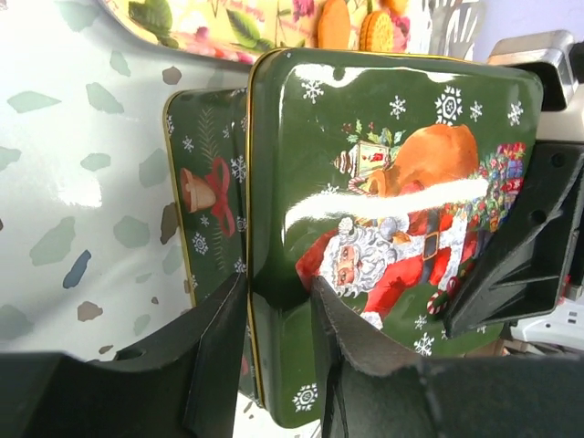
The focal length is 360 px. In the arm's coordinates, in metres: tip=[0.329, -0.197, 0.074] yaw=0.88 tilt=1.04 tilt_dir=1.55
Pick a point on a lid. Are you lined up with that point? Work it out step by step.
Lid: pixel (388, 161)
Where the gripper would land if lowered vertically: (225, 262)
Error right in the image: about 0.035 m
Error up in the image: about 0.049 m
Image right, in the arm's axes = (cos(yaw), sin(yaw)) = (cos(0.88), sin(0.88)) = (0.637, 0.771)
Image up, in the arm's axes = (-sin(yaw), cos(yaw)) = (-0.771, 0.637)
Move = error right * image right + error up * image up = 0.035 * (0.637, 0.771) + 0.049 * (-0.771, 0.637) = (-0.015, 0.058) m
Goal = tip + move = (0.329, -0.197) + (-0.015, 0.058) = (0.314, -0.139) m
Distance to move = sqrt((-0.015)^2 + 0.058^2) = 0.060 m
Lined up (within 0.02 m)? 0.060 >= 0.02, so no
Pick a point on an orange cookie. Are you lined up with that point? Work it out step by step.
Orange cookie: pixel (335, 20)
Where the gripper would land if lowered vertically: (225, 262)
Error right in the image: about 0.123 m
Error up in the image: about 0.129 m
Image right, in the arm's axes = (cos(yaw), sin(yaw)) = (cos(0.88), sin(0.88)) = (0.637, 0.771)
Image up, in the arm's axes = (-sin(yaw), cos(yaw)) = (-0.771, 0.637)
Move = error right * image right + error up * image up = 0.123 * (0.637, 0.771) + 0.129 * (-0.771, 0.637) = (-0.021, 0.177) m
Goal = tip + move = (0.329, -0.197) + (-0.021, 0.177) = (0.308, -0.020) m
Distance to move = sqrt((-0.021)^2 + 0.177^2) = 0.178 m
Lined up (within 0.02 m)? 0.178 >= 0.02, so no
